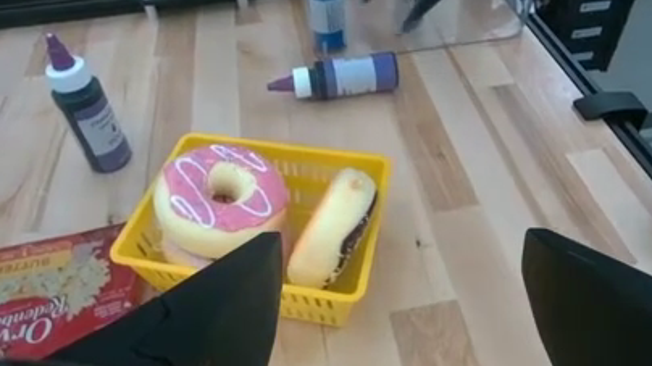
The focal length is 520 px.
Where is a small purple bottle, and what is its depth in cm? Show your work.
Pixel: (352, 76)
Endpoints: (267, 87), (398, 70)
Size in the image = √((398 - 267)² + (87 - 70)²) = 132 px
Physical size ≈ 12.7 cm
Distance = focal length × physical size / size in the image = 520 × 12.7 / 132 = 50.0 cm
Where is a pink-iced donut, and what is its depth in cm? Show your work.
Pixel: (220, 191)
Endpoints: (160, 226), (277, 171)
Size in the image = √((277 - 160)² + (226 - 171)²) = 129 px
Physical size ≈ 8.0 cm
Distance = focal length × physical size / size in the image = 520 × 8.0 / 129 = 32.2 cm
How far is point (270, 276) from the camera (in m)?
0.093
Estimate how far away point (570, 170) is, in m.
0.428
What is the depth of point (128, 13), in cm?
62.8
